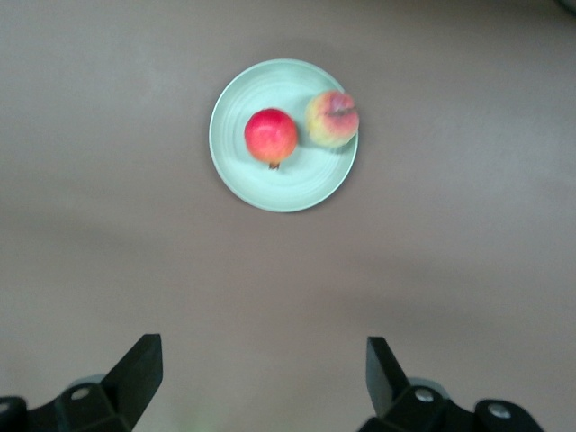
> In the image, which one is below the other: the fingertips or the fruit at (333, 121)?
The fingertips
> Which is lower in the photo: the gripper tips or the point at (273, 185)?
The gripper tips
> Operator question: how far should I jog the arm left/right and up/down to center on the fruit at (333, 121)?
Right by 7.3 cm, then up by 15.5 cm
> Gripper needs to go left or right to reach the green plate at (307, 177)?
Right
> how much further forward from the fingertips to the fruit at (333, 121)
About 33.5 cm
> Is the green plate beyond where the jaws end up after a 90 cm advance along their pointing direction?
No
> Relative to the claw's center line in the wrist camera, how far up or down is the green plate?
Up by 7.7 cm
